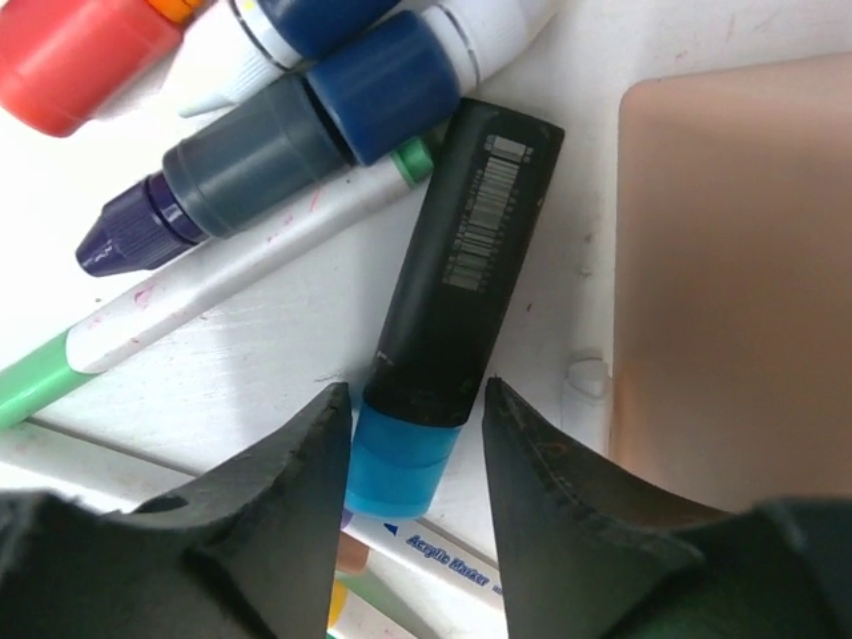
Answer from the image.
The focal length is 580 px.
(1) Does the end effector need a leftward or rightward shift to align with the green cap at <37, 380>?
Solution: left
